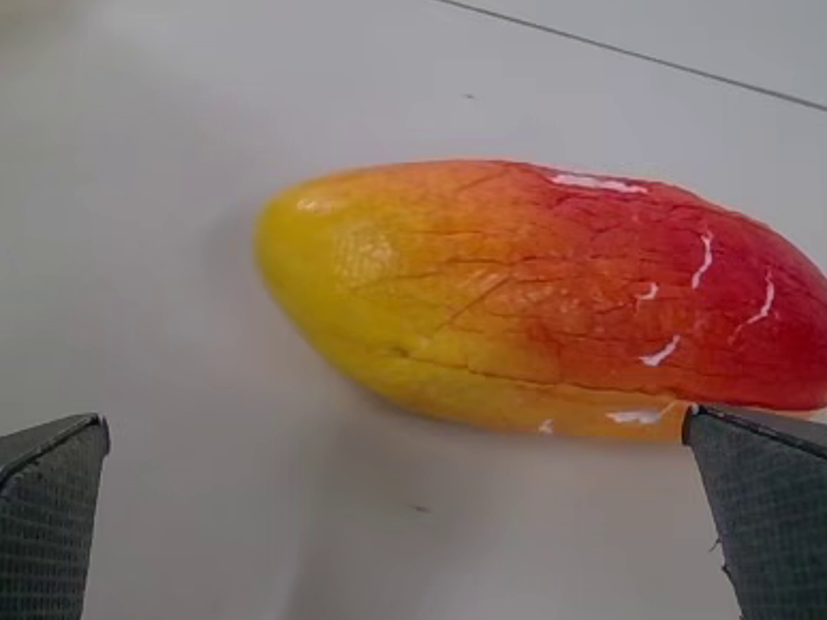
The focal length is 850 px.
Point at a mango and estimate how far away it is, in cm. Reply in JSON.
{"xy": [545, 296], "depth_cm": 14.0}
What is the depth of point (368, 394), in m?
0.170
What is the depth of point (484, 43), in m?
0.263
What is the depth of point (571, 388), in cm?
14.2
